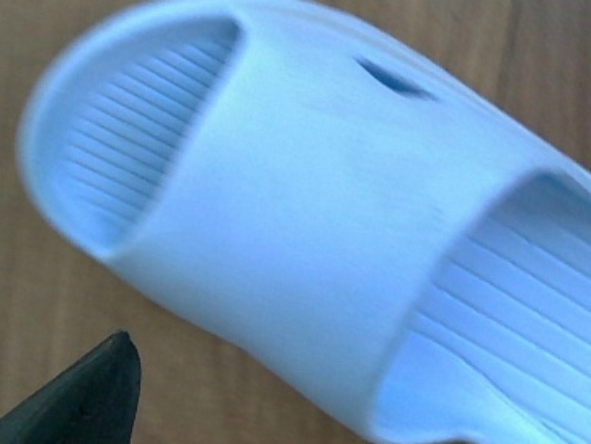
**Estimate the distance from the camera to the spot at pixel (77, 173). [cm] Just the number.**
20.1

**Need depth of the spot at pixel (108, 281) from the camera. [cm] Just the number.**
22.0

**how much behind the spot at pixel (227, 307) is the spot at pixel (8, 324)
[cm] Just the number.**
5.7

**distance the spot at pixel (552, 425) and the spot at pixel (108, 281)
[cm] Just the number.**
15.0

**distance camera the spot at pixel (206, 97)
[cm] Just the number.**
19.4

